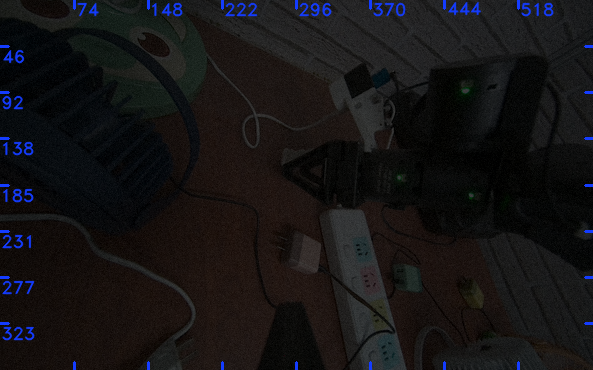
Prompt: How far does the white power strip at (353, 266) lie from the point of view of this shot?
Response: 0.294m.

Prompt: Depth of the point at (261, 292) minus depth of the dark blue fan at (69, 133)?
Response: 0.131m.

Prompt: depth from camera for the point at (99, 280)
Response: 0.173m.

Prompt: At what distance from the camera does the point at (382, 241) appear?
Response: 0.389m.

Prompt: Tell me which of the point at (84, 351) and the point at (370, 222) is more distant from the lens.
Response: The point at (370, 222).

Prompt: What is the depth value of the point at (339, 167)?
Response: 0.221m.

